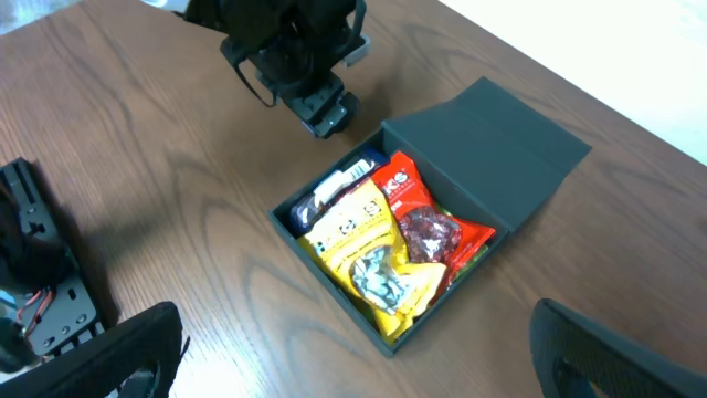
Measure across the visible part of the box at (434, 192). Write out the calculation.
True span ~ 20.1 cm
Opposite edges: (379, 130), (491, 256)
Span in the image = sqrt((491 - 379)**2 + (256 - 130)**2) = 169 px
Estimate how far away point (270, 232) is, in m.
0.477
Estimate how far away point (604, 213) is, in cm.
47.3
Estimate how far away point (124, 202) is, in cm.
50.6
